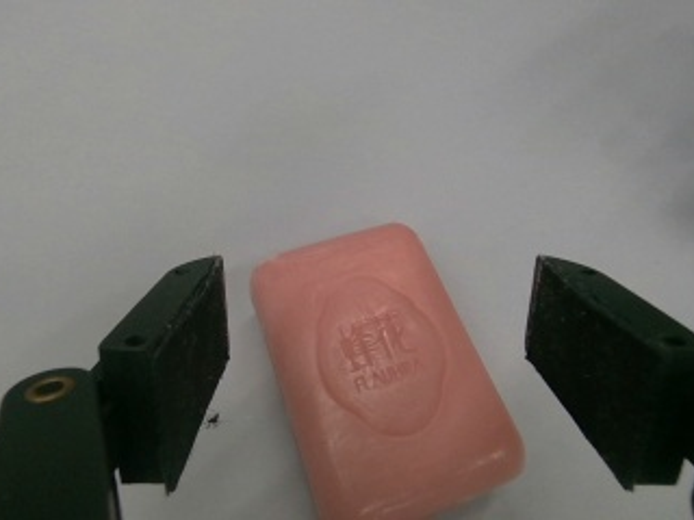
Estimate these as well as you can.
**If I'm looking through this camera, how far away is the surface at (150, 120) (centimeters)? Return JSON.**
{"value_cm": 19}

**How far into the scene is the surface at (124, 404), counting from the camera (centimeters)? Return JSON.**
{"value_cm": 7}

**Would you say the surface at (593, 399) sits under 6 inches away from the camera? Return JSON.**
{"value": true}

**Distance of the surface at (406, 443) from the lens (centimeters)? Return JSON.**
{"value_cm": 11}

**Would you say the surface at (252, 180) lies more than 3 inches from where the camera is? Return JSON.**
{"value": true}

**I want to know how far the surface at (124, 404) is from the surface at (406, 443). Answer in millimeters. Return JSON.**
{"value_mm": 68}

